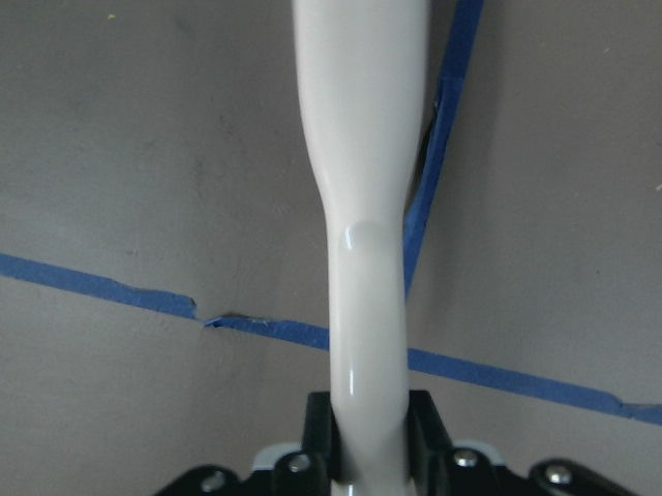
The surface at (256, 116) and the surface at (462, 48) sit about 8 centimeters from each other.
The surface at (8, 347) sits 22 centimeters from the camera.
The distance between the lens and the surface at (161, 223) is 20 centimeters.
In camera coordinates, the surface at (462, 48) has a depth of 18 centimeters.
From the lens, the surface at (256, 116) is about 19 centimeters away.
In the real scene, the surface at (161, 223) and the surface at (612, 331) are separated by 19 centimeters, point to point.
